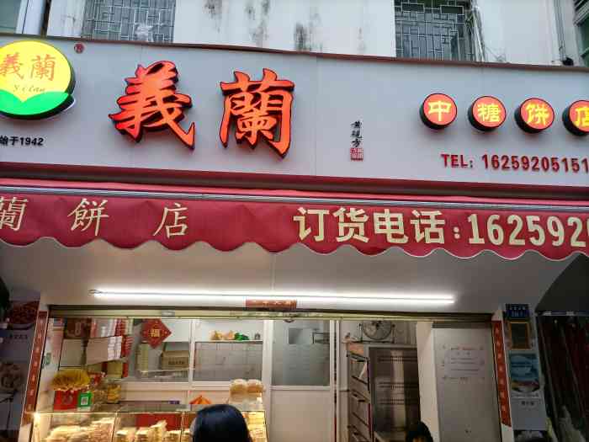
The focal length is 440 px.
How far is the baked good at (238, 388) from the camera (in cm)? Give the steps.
Edge pixels: (229, 387), (247, 387)
Physical size ≈ 15.8 cm
Size in pixels = 247 - 229 = 18 px
Depth = focal length * physical size / size in pixels = 440 * 15.8 / 18 = 386.2 cm
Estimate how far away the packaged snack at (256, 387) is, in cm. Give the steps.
Edge pixels: (246, 387), (263, 387)
Physical size ≈ 14.6 cm
Size in pixels = 263 - 246 = 17 px
Depth = focal length * physical size / size in pixels = 440 * 14.6 / 17 = 377.9 cm
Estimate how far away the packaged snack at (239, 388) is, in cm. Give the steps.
Edge pixels: (229, 387), (247, 387)
Physical size ≈ 15.8 cm
Size in pixels = 247 - 229 = 18 px
Depth = focal length * physical size / size in pixels = 440 * 15.8 / 18 = 386.2 cm
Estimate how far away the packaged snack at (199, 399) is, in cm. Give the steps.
Edge pixels: (189, 402), (211, 402)
Physical size ≈ 19.0 cm
Size in pixels = 211 - 189 = 22 px
Depth = focal length * physical size / size in pixels = 440 * 19.0 / 22 = 380.0 cm
